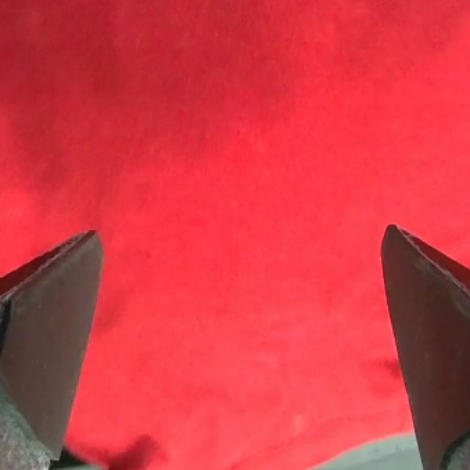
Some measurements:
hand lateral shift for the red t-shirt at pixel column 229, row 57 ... Left: 0.1 inches
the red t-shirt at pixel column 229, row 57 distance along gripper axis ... 2.0 inches
